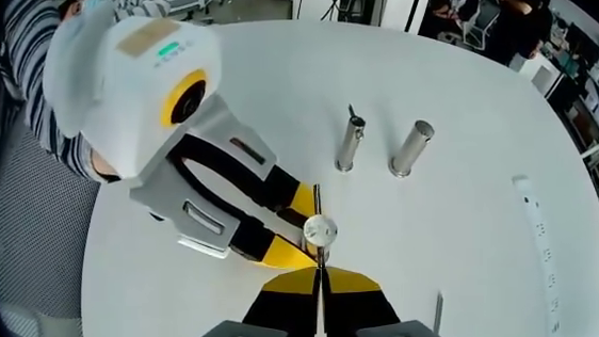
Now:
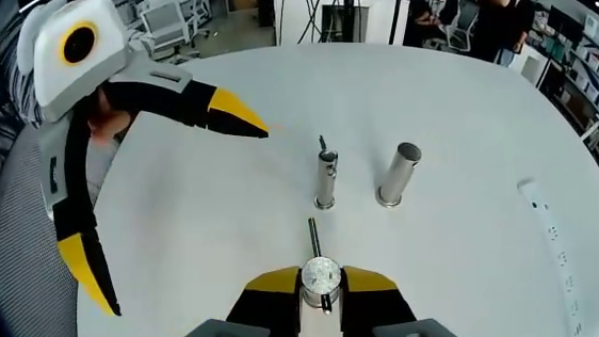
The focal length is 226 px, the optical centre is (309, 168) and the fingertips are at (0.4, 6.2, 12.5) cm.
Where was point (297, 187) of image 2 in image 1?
[319, 148]
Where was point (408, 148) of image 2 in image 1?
[424, 126]
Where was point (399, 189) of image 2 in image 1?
[410, 161]
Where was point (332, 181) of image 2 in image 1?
[356, 145]
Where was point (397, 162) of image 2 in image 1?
[412, 137]
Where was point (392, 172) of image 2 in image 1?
[406, 145]
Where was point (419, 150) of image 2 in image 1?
[432, 129]
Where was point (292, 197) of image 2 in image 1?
[314, 158]
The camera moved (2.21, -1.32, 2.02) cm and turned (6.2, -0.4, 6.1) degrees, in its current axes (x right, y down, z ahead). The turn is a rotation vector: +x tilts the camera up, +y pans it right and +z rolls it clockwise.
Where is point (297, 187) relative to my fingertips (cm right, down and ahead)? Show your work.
Same point in image 1: (319, 148)
Lens distortion: small
With the camera's turn undone = (319, 148) rotated by (-6.2, 0.4, -6.1) degrees = (320, 171)
Shift in x = 320 - 297 = 23 px
Pixels from centre = 320 - 309 = 11 px
Depth = (focal length * move right - pixels from centre * move ahead) / shift = (226 * 2.21 - 11 * 2.02) / 23 = (499.46 - 22.22) / 23 = 477.24 / 23 = 20.7 cm
Right of the camera = (x - centre x) * depth / focal length = (297 - 309) * 20.7 / 226 = -1.1 cm
Down from the camera = (y - centre y) * depth / focal length = (187 - 168) * 20.7 / 226 = 1.7 cm
From the fingertips = (right, down, depth) - fingertips = (-1.1, 1.7, 20.7) - (0.4, 6.2, 12.5) = (-1.5, -4.5, 8.2) cm
Between the fingers? no
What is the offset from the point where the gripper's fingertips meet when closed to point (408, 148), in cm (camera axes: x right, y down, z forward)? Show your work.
Same point in image 1: (424, 126)
Lens distortion: too large to triangulate
Depth by eye ≈ 15.9 cm
Right of the camera ≈ 7.5 cm
Down from the camera ≈ -1.5 cm
From the fingertips = (right, down, depth) - fingertips = (7.5, -1.5, 15.9) - (0.4, 6.2, 12.5) = (7.1, -7.7, 3.4) cm
Between the fingers? no
